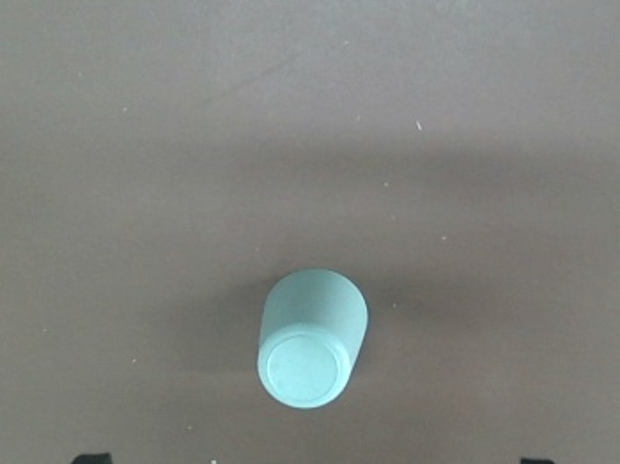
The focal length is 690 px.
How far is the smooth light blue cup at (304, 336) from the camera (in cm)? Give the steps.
Actual size ~ 6.2 cm
Endpoints: (263, 325), (358, 351)
Size in pixels = sqrt((358 - 263)**2 + (351 - 325)**2) = 98 px
Depth = focal length * actual size / size in pixels = 690 * 6.2 / 98 = 43.7 cm
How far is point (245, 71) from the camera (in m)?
0.453
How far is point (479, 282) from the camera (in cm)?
48.8
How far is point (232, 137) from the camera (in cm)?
46.3
